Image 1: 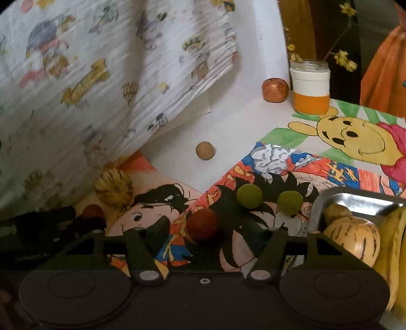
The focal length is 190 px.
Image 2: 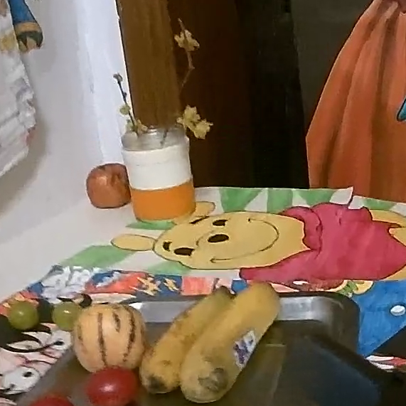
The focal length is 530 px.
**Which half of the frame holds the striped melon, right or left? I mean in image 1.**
right

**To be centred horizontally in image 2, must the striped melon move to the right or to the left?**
right

